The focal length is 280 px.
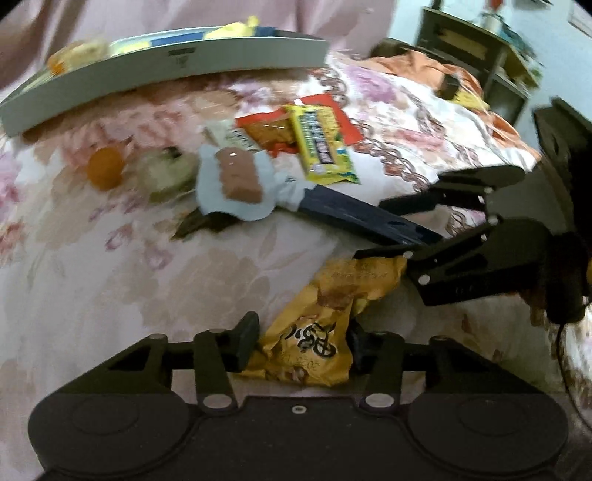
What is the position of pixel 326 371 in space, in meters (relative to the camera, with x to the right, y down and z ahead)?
(0.014, 0.057, 0.128)

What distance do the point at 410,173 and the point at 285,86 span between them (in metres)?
0.18

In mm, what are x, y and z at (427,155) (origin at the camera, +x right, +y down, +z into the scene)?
(169, -131, 320)

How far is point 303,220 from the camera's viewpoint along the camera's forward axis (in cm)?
21.8

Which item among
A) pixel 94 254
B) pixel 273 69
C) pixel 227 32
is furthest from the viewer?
pixel 227 32

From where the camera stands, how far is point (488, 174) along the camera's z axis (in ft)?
0.59

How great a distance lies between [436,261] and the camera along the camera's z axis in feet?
0.50

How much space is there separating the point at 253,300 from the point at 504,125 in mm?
735

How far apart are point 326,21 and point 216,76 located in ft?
1.75

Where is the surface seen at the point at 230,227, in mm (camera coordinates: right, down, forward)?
(-50, -21, 199)

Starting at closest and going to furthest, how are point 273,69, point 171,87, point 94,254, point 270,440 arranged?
point 270,440 < point 94,254 < point 171,87 < point 273,69

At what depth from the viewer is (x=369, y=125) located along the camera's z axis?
0.32m

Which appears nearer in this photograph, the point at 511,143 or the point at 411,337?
the point at 411,337

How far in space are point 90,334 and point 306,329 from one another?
0.421ft

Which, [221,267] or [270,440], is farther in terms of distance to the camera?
[221,267]

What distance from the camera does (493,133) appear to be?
0.48 meters

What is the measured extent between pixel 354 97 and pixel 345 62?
7.8 centimetres

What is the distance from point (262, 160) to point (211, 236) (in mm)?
83

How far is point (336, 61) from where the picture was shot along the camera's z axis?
13.19 inches

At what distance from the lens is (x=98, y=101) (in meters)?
0.18

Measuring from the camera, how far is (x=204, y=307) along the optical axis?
15.8 centimetres

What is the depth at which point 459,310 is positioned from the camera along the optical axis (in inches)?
7.49
